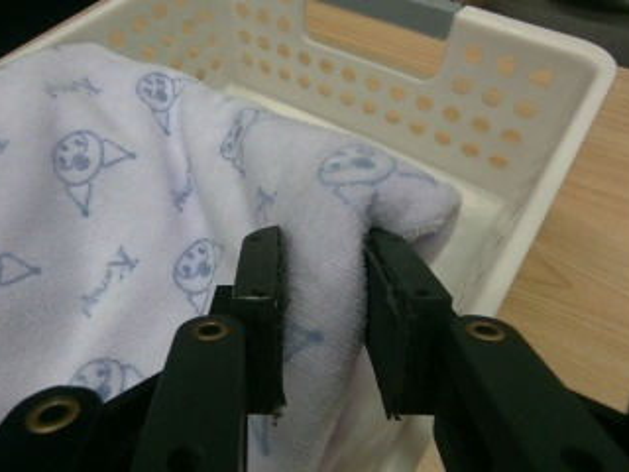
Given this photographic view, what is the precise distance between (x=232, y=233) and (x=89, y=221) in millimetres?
52

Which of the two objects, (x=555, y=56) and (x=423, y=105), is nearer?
(x=555, y=56)

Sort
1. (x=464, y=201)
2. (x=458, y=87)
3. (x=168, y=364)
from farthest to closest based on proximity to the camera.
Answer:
1. (x=464, y=201)
2. (x=458, y=87)
3. (x=168, y=364)

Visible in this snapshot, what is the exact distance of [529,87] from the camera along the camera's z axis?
18.7 centimetres

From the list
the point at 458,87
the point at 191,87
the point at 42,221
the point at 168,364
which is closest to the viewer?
the point at 168,364

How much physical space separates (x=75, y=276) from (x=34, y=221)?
22 mm

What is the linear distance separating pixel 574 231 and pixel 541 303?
0.161ft

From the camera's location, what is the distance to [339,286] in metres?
0.091

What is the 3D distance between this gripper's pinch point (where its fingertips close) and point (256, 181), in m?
0.035

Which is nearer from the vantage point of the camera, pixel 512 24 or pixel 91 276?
pixel 91 276

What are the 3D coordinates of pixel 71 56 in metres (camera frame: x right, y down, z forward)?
(-0.098, -0.072, 0.164)

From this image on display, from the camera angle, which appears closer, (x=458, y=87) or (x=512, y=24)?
(x=512, y=24)

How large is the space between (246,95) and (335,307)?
0.746ft

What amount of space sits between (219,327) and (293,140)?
2.70 inches

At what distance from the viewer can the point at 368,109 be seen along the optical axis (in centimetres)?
24.1

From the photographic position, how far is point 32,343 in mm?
122

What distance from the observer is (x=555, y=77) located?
0.586 feet

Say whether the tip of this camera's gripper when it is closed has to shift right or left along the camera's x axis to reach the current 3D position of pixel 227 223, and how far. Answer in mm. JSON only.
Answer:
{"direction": "left", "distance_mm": 30}

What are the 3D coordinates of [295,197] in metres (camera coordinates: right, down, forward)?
(-0.005, -0.010, 0.108)

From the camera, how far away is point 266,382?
76mm

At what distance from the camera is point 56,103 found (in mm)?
151

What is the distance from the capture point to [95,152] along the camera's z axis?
5.97 inches

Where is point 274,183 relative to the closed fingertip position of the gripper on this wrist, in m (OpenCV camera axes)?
(-0.012, -0.021, 0.008)

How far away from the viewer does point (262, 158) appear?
0.428 feet

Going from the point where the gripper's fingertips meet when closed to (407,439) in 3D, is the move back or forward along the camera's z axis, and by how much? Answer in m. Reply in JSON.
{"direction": "back", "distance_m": 0.027}

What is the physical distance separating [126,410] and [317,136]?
8.4 cm

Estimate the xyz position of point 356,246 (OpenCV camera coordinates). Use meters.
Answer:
(0.009, 0.002, 0.094)
